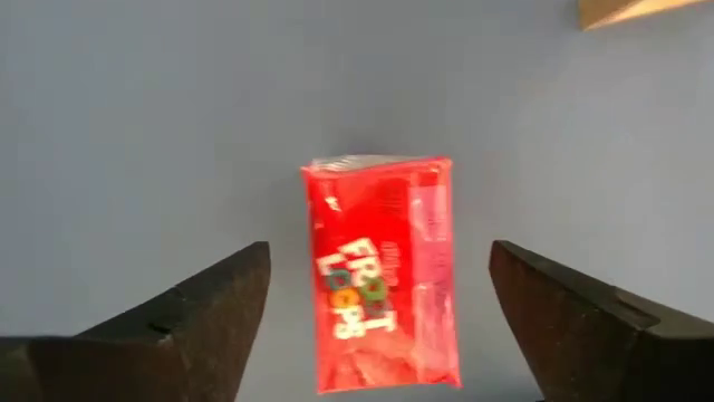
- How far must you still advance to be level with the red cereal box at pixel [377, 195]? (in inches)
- 0.2 in
